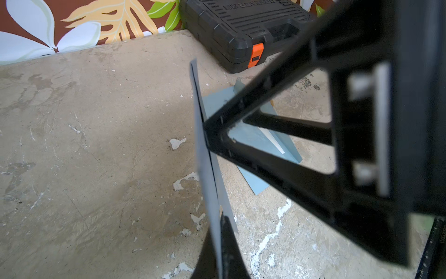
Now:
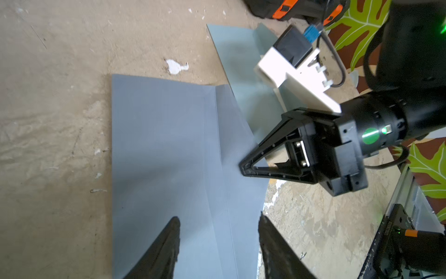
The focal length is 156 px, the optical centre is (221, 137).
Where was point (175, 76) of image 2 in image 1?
[176, 150]
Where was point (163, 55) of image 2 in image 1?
[166, 138]
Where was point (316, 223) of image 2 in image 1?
[332, 245]
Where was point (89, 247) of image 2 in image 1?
out of view
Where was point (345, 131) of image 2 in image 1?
moved
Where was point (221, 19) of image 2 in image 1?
[205, 91]
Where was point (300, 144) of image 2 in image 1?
moved
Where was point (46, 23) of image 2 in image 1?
[99, 148]
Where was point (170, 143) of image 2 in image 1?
[179, 202]
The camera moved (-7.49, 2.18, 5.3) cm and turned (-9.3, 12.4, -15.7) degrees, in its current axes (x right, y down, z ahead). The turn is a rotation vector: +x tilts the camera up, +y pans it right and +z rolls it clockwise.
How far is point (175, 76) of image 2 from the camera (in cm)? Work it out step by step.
In image 1: (176, 150)
Lens distortion: small, but non-square pixels can throw off triangulation
Depth ≈ 20.2 cm
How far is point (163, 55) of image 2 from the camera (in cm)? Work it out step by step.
In image 1: (166, 138)
Lens distortion: small, but non-square pixels can throw off triangulation
Depth ≈ 20.3 cm
